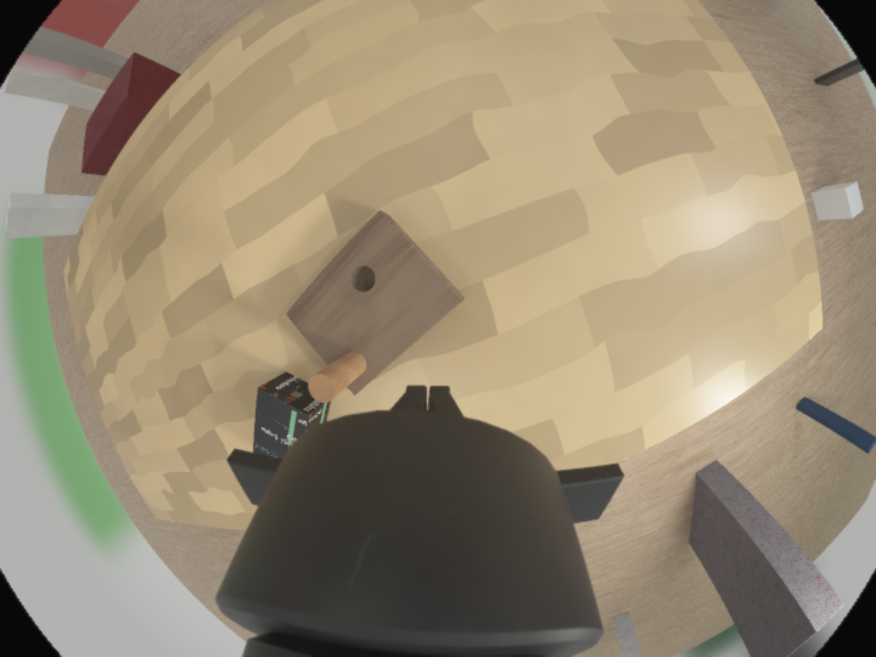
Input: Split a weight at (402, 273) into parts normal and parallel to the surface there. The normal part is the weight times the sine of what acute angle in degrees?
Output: 90
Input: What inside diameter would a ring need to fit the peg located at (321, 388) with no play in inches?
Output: 0.7
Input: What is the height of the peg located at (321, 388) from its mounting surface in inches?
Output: 1.9
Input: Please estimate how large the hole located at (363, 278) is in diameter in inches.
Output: 0.7
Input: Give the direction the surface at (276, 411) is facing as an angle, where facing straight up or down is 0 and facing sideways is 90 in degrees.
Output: 0
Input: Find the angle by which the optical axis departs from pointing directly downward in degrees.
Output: 13
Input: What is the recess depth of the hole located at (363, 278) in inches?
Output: 0.4
